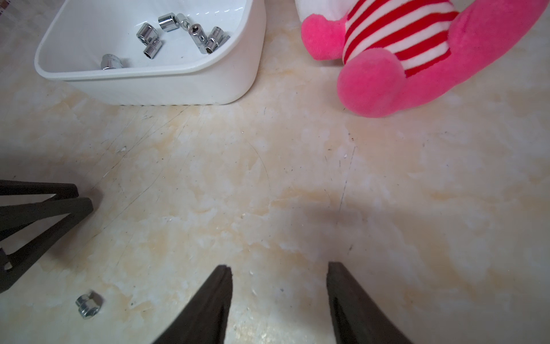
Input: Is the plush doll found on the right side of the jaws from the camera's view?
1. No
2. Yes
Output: 2
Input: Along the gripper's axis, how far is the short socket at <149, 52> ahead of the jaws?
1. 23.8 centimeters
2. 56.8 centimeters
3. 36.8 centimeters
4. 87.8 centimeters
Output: 1
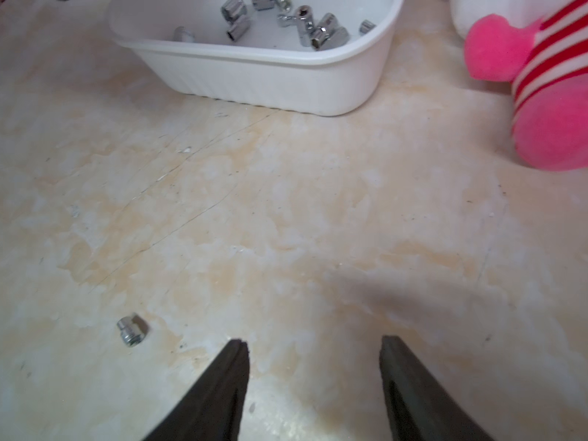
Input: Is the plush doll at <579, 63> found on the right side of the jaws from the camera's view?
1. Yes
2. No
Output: 1
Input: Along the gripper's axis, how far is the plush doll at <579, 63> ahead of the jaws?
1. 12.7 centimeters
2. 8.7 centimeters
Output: 2
